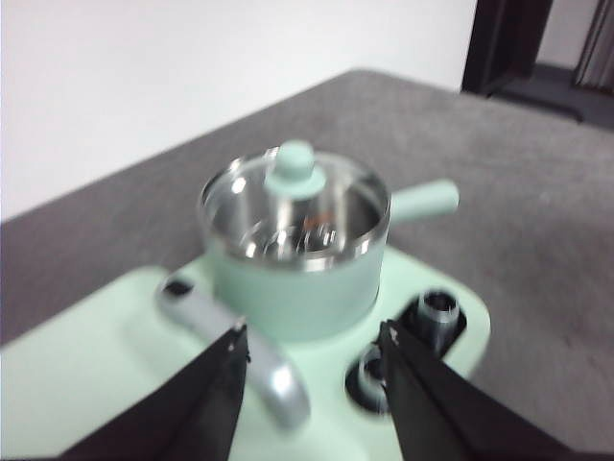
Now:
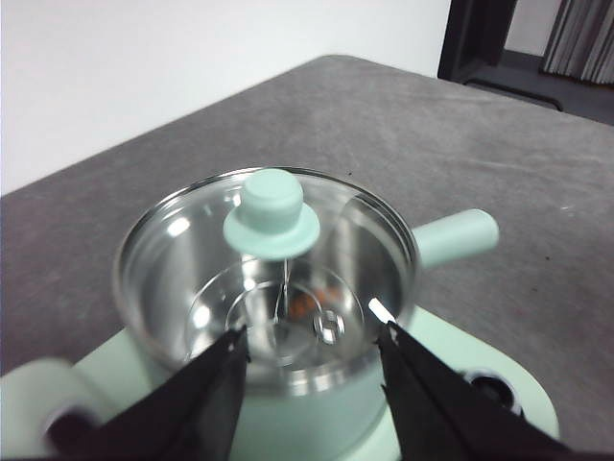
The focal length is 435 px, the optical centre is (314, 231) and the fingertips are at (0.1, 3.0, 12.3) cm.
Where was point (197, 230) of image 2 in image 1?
[248, 189]
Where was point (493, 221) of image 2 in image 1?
[455, 191]
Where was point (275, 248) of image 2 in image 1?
[297, 190]
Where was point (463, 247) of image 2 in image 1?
[430, 207]
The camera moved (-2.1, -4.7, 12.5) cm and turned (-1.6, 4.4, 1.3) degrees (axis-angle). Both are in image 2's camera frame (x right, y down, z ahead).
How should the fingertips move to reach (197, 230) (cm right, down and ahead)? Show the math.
In image 1: (248, 189)
Lens distortion: small
Without the rotation = (248, 189) rotated by (1.6, -4.4, -1.3) degrees = (212, 178)
Disparity in y = 178 − 230 = -52 px
Pixels from centre = 178 − 231 = -53 px
Depth = (focal length × move down − pixels from centre × move ahead) / disparity = (435 × (-4.7) − (-53) × 12.5) / (-52) = (-2044.5 − (-662.5)) / (-52) = -1382 / (-52) = 26.6 cm
Right of the camera = (x − centre x) × depth / focal length = (197 − 314) × 26.6 / 435 = -7.2 cm
Down from the camera = (y − centre y) × depth / focal length = (230 − 231) × 26.6 / 435 = -0.1 cm
From the fingertips = (right, down, depth) − fingertips = (-7.2, -0.1, 26.6) − (0.1, 3.0, 12.3) = (-7.3, -3.1, 14.3) cm
Is that point where the fingertips would close? no
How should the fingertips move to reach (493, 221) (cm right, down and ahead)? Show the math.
In image 1: (455, 191)
Lens distortion: small
Without the rotation = (455, 191) rotated by (1.6, -4.4, -1.3) degrees = (418, 177)
Disparity in x = 418 − 493 = -75 px
Pixels from centre = 418 − 314 = 104 px
Depth = (focal length × move right − pixels from centre × move ahead) / disparity = (435 × (-2.1) − 104 × 12.5) / (-75) = (-913.5 − 1300) / (-75) = -2213.5 / (-75) = 29.5 cm
Right of the camera = (x − centre x) × depth / focal length = (493 − 314) × 29.5 / 435 = 12.1 cm
Down from the camera = (y − centre y) × depth / focal length = (221 − 231) × 29.5 / 435 = -0.7 cm
From the fingertips = (right, down, depth) − fingertips = (12.1, -0.7, 29.5) − (0.1, 3.0, 12.3) = (12.0, -3.7, 17.2) cm
Is that point where the fingertips would close? no
